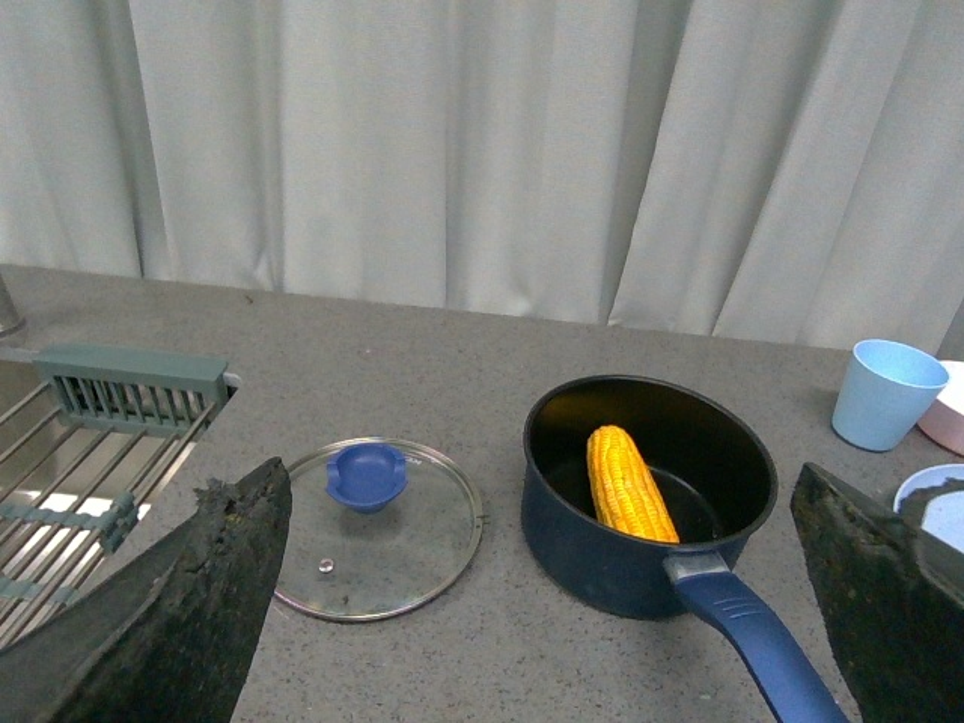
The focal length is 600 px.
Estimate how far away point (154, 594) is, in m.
0.067
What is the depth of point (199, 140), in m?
0.652
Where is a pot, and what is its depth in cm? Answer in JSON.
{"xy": [603, 565], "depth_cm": 37.0}
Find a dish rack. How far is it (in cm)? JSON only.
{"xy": [92, 452], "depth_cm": 60.4}
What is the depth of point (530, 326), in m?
0.719
